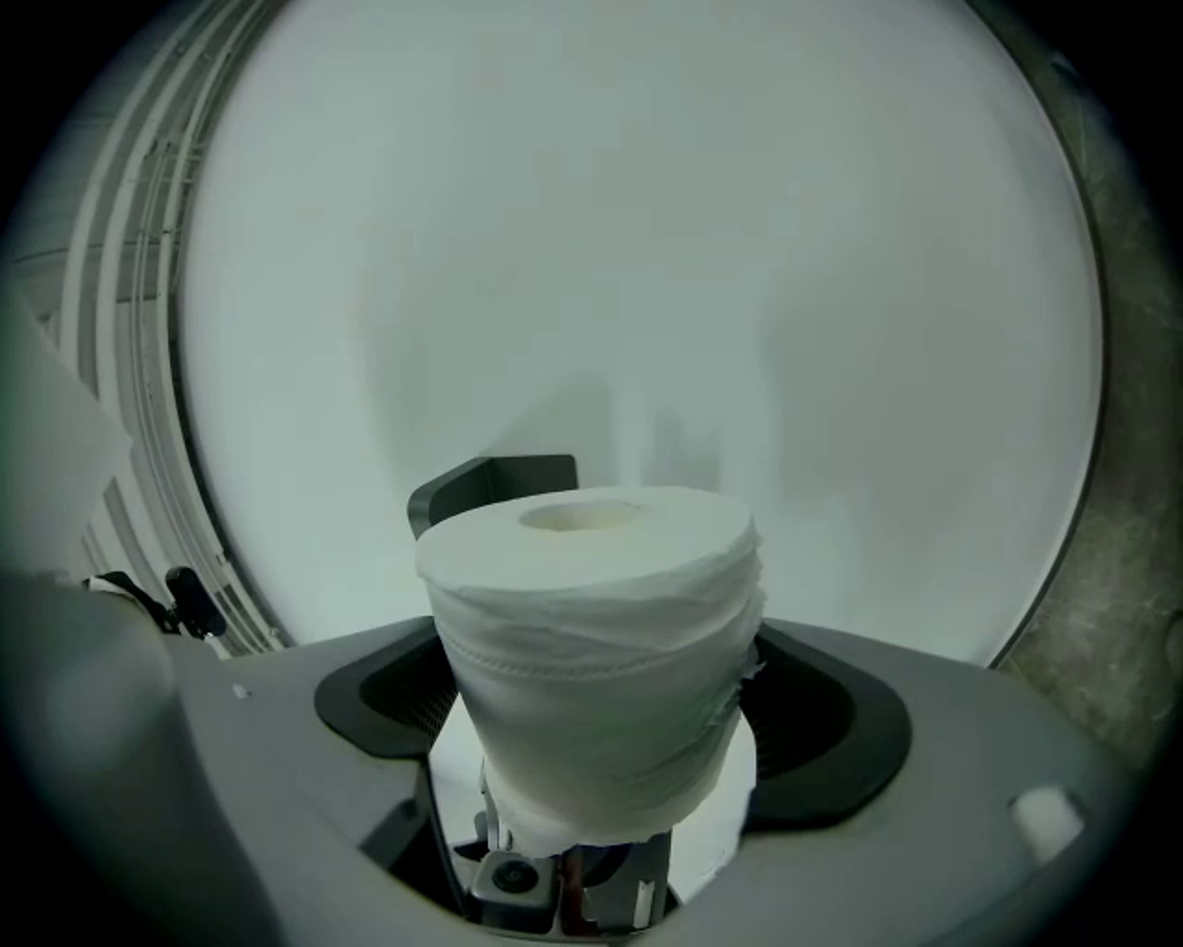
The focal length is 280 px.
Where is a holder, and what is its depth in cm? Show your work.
Pixel: (487, 487)
Edges: (407, 510), (573, 458)
Apparent span = √((573 − 407)² + (510 − 458)²) = 174 px
True span ≈ 12.5 cm
Distance from the camera = focal length × true span ÷ apparent span = 280 × 12.5 ÷ 174 = 20.1 cm
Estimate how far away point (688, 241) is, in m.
0.14
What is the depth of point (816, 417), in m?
0.17
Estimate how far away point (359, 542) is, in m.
0.30
